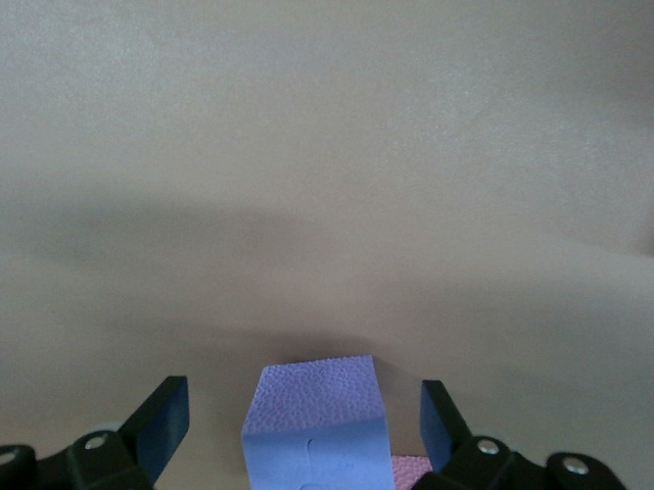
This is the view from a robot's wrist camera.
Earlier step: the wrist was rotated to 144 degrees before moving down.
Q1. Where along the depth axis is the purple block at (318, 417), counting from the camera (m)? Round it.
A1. 0.15

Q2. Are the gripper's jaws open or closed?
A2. The gripper's jaws are open.

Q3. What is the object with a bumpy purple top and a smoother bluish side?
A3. A block

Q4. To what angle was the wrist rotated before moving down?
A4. 144 degrees

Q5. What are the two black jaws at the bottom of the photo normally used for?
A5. They are used for gripping and holding objects.

